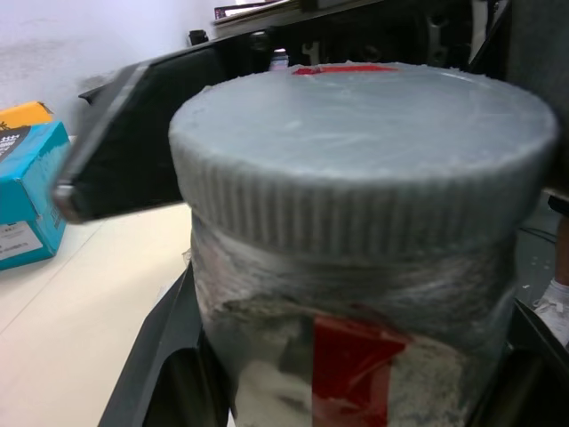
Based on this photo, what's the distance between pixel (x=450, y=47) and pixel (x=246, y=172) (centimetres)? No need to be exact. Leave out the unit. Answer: 7
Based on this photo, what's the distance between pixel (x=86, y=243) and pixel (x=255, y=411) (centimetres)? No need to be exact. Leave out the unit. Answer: 38
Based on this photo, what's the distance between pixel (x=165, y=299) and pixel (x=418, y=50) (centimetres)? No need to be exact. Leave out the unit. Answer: 8
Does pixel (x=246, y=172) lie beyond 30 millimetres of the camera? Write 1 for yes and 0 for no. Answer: 1
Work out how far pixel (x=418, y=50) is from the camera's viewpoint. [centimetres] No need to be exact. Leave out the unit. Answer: 9
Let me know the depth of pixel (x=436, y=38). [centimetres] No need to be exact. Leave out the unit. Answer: 9
